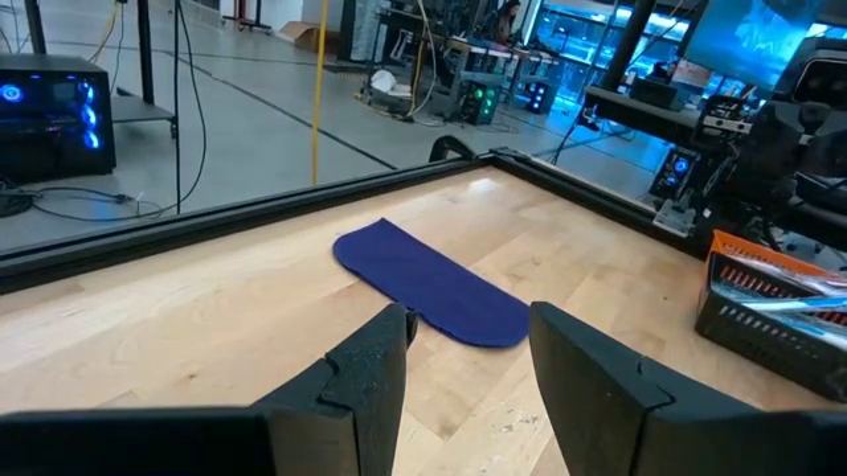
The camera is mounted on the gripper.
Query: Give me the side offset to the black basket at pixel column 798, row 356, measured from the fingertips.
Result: 322 mm to the right or so.
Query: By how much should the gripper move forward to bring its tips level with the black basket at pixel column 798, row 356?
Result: 226 mm from the fingertips.
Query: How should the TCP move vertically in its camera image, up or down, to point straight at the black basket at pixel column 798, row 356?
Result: Move down in the image.
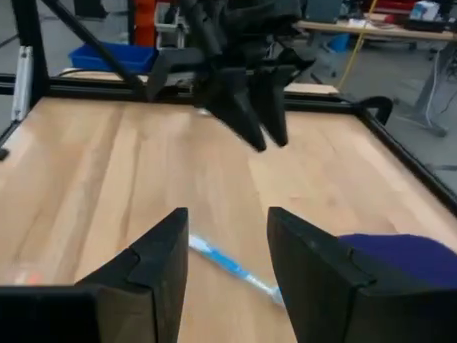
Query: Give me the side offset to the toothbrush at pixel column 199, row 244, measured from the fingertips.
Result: 6 mm to the left or so.
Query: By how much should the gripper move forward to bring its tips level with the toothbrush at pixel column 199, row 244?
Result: 246 mm from the fingertips.
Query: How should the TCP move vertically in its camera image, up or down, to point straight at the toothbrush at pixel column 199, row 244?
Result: Move down in the image.
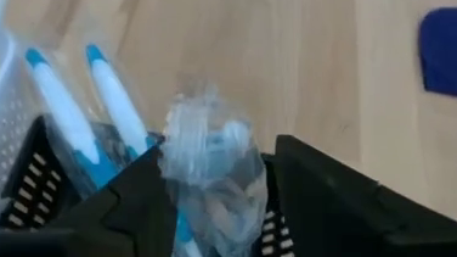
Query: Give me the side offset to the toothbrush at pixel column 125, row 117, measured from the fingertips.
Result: 44 mm to the left or so.
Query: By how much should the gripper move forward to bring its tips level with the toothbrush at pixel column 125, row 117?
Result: 95 mm from the fingertips.
